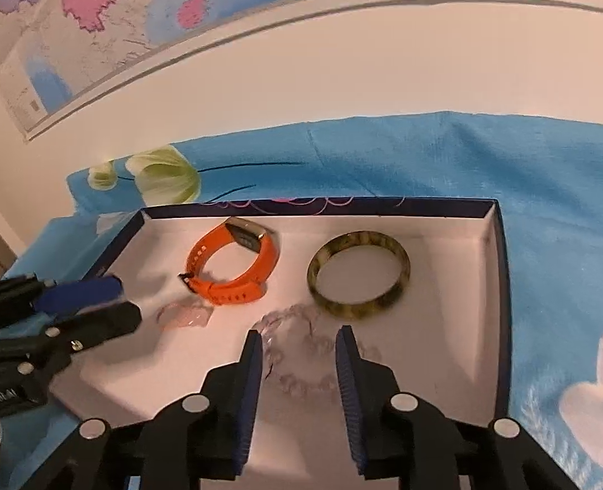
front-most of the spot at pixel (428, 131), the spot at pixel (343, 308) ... The spot at pixel (343, 308).
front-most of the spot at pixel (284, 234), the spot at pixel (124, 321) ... The spot at pixel (124, 321).
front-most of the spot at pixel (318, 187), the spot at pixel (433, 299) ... The spot at pixel (433, 299).
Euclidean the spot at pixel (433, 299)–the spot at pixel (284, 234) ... 11.6cm.
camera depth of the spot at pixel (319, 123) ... 28.5cm.
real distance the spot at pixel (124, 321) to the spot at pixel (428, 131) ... 24.2cm.
